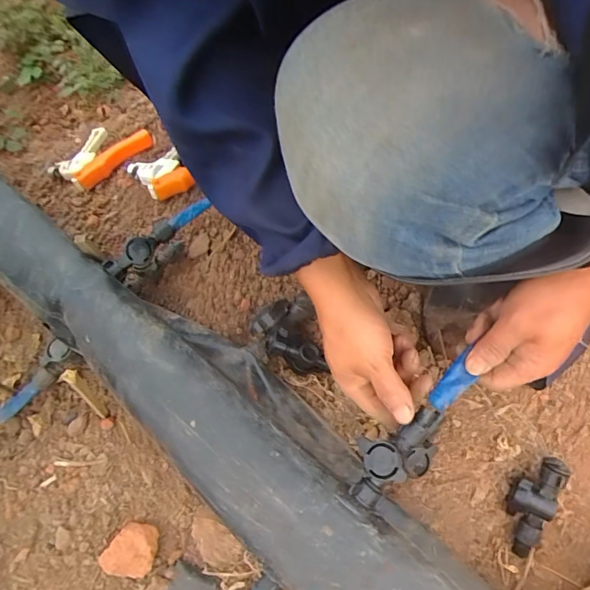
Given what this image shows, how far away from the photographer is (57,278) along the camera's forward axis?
1.533 feet

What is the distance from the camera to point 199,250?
1.896 ft

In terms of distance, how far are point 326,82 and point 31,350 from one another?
0.536 metres

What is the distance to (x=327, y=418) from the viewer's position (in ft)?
1.521

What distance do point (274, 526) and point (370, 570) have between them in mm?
80

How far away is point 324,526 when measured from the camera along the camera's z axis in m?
0.344

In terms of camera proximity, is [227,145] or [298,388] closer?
[227,145]

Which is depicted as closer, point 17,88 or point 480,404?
point 480,404

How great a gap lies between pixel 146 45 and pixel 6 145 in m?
0.812

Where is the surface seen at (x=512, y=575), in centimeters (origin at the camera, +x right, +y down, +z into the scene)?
(20.9, 27.1, 41.7)

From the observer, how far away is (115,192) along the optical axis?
65.1 centimetres

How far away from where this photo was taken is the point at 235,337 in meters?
0.533

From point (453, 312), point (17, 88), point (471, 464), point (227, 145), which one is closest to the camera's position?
point (227, 145)

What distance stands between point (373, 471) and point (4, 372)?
0.478 m

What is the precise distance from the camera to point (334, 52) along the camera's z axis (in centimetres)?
18.2

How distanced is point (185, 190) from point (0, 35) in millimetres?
793

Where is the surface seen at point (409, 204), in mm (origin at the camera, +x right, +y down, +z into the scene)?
(50, -40, 190)

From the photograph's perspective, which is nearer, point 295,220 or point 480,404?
point 295,220

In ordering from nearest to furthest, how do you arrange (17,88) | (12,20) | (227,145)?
(227,145) < (12,20) < (17,88)

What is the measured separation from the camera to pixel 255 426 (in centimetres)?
38.4

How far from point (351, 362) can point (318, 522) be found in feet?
0.426

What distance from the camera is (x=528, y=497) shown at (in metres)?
0.414

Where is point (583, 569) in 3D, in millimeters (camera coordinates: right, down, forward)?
(282, 268, 422)
